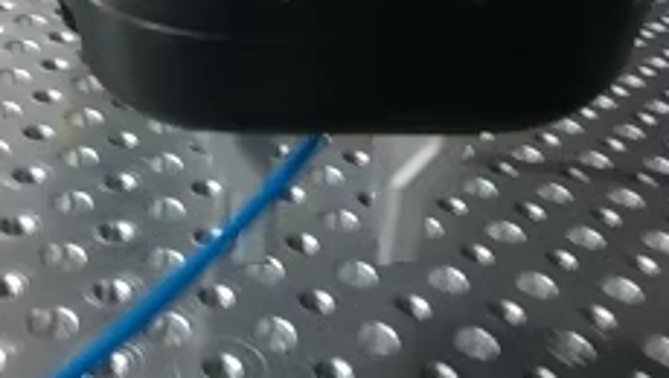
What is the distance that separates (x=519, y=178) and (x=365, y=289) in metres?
0.072

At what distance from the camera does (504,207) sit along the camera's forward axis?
0.726ft

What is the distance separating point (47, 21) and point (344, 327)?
154mm

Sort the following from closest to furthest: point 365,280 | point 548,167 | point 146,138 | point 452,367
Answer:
point 452,367 < point 365,280 < point 146,138 < point 548,167

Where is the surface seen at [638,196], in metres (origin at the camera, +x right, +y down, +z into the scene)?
(0.079, 0.002, 0.240)

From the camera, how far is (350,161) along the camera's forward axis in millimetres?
228

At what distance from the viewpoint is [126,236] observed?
0.182m

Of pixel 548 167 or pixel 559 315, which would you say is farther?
pixel 548 167

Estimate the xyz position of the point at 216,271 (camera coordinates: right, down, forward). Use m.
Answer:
(-0.024, 0.017, 0.176)

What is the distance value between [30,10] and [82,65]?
0.042 m

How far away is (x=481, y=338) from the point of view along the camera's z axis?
0.576 ft

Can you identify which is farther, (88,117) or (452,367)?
(88,117)

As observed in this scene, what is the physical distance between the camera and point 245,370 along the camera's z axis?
154mm

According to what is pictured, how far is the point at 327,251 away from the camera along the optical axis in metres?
0.190

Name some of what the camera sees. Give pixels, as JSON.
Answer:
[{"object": "blue cable", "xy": [117, 324]}]

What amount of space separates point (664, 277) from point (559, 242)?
0.078ft

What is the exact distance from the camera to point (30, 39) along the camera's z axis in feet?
0.833

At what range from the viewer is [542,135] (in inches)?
10.34
